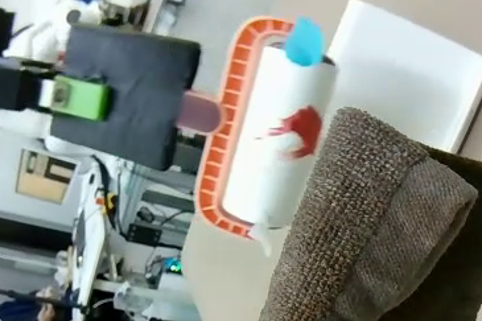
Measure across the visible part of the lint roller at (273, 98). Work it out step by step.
Real size ~ 13.6 cm
Edges: (239, 236), (293, 23)
Apparent size = sqrt((293 - 239)**2 + (236 - 23)**2) = 220 px
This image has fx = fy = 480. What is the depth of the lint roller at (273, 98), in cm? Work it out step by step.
Depth = focal length * real size / apparent size = 480 * 13.6 / 220 = 29.7 cm
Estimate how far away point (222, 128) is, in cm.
29.1
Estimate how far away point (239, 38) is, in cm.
27.4
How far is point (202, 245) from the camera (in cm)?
74.2
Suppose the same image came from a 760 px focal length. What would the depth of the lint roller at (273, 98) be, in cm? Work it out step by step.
Depth = focal length * real size / apparent size = 760 * 13.6 / 220 = 47.0 cm
